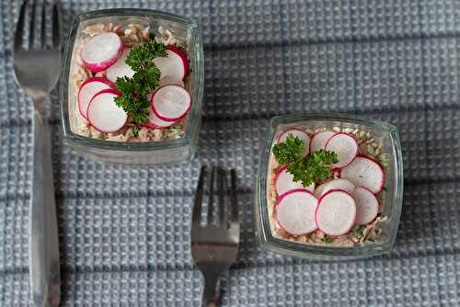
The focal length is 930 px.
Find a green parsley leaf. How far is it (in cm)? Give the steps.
Position in the image: (304, 164)
Opposite edges: (273, 147), (331, 173)
Size in the image = sqrt((331 - 273)^2 + (173 - 147)^2) = 64 px
Physical size ≈ 3.2 cm
Distance = focal length * physical size / size in the image = 930 * 3.2 / 64 = 46.5 cm
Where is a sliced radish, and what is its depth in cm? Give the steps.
Position in the image: (296, 211)
Opposite edges: (295, 189), (297, 234)
Size in the image = sqrt((297 - 295)^2 + (234 - 189)^2) = 45 px
Physical size ≈ 2.3 cm
Distance = focal length * physical size / size in the image = 930 * 2.3 / 45 = 47.5 cm
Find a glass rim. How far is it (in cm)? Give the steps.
Position in the image: (327, 250)
Opposite edges: (271, 250), (393, 125)
Size in the image = sqrt((393 - 271)^2 + (250 - 125)^2) = 175 px
Physical size ≈ 9.2 cm
Distance = focal length * physical size / size in the image = 930 * 9.2 / 175 = 48.9 cm
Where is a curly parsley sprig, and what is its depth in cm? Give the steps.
Position in the image: (140, 81)
Opposite edges: (134, 130), (150, 40)
Size in the image = sqrt((150 - 134)^2 + (130 - 40)^2) = 91 px
Physical size ≈ 4.6 cm
Distance = focal length * physical size / size in the image = 930 * 4.6 / 91 = 47.0 cm
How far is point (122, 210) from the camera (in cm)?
53.9
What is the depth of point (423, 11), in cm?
55.3
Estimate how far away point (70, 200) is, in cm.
53.9
